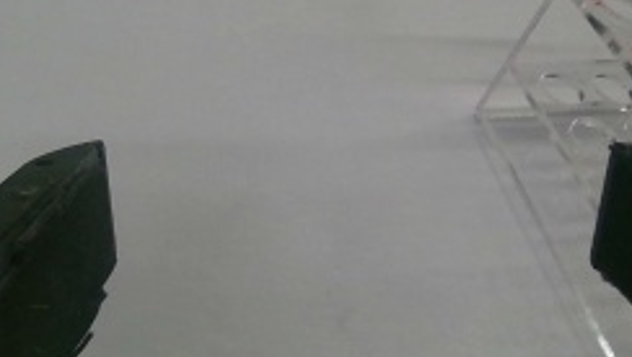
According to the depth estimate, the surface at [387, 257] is 18.8 cm from the camera.
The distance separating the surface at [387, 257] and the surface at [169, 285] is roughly 7.1 cm.
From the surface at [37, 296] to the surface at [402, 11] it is 24.0 cm.
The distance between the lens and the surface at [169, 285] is 16.4 cm.
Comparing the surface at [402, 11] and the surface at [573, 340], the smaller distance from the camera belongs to the surface at [573, 340].
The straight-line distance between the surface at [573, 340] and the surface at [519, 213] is 4.9 cm.
